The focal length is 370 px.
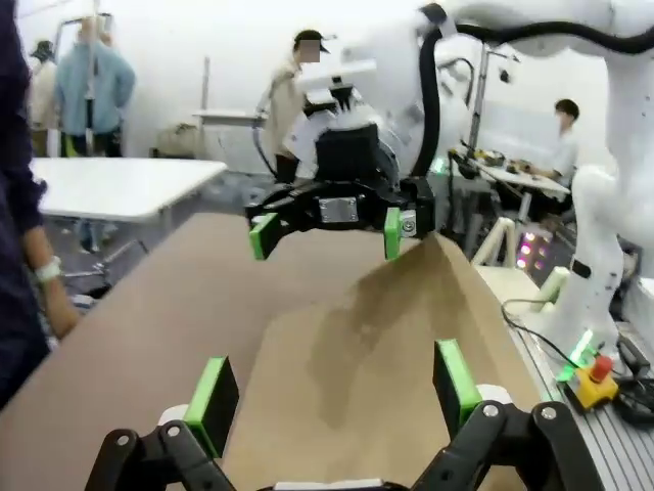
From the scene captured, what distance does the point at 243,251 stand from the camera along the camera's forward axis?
670 mm

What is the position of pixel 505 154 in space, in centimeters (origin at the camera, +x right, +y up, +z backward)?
(119.8, 65.2, -227.0)

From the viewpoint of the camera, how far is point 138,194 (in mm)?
886

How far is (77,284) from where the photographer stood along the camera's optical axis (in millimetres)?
1764

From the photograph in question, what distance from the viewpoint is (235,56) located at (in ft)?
10.67

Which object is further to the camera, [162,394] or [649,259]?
[649,259]

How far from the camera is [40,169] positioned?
1.08 metres

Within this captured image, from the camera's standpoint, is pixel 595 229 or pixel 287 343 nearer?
pixel 287 343

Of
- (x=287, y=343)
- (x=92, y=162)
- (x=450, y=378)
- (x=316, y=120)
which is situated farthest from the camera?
(x=92, y=162)

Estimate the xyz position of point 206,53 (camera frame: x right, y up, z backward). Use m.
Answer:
(-1.210, 1.963, -3.205)

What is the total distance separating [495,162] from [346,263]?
211.0 cm

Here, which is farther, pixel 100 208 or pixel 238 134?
pixel 238 134

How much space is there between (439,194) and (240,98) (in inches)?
90.43

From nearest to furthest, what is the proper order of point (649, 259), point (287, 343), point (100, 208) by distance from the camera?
point (287, 343), point (100, 208), point (649, 259)

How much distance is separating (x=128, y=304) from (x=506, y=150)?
95.70 inches

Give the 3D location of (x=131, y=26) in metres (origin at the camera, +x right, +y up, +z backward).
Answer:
(-2.034, 2.320, -2.951)

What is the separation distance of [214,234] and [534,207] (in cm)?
252.3

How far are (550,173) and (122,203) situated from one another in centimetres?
259.2

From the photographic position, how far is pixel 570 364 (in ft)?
2.04

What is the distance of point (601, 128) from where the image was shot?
221.8 cm

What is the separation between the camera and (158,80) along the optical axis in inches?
128.08

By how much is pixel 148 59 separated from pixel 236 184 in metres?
1.65

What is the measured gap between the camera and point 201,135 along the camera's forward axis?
3.40 metres
